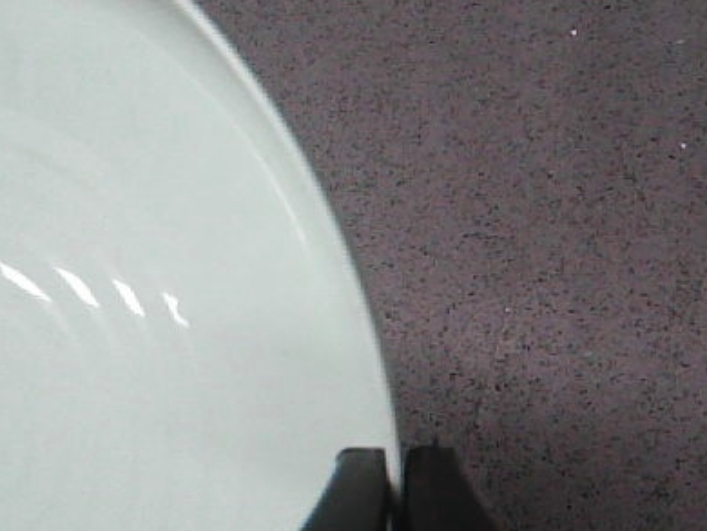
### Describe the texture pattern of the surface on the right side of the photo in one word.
Speckled

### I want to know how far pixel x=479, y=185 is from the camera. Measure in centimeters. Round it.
about 46 cm

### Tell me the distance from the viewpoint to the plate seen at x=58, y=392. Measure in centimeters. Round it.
about 17 cm

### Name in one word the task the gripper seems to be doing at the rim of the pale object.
Grasping

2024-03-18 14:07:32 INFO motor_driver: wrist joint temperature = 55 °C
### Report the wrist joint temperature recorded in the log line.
The wrist joint temperature recorded is 55 °C.

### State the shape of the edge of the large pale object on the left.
Its edge is curved, like part of a circle.

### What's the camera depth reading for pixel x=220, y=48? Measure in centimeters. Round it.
about 14 cm

